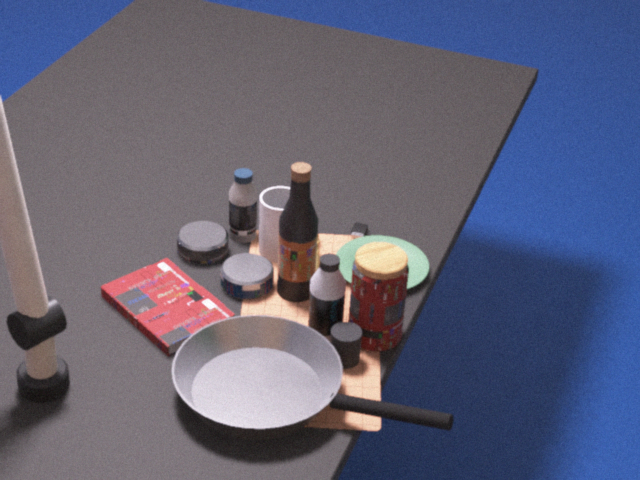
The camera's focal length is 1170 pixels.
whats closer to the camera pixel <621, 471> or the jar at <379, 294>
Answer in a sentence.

The nearer to the camera, of pixel <621, 471> and the jar at <379, 294>, is the jar at <379, 294>.

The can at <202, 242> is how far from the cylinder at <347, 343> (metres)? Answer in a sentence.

The straight-line distance between the cylinder at <347, 343> and the can at <202, 242> is 0.35 meters.

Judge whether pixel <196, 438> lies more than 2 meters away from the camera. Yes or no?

no

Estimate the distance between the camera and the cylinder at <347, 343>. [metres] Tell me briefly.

The depth of the cylinder at <347, 343> is 1.70 meters.

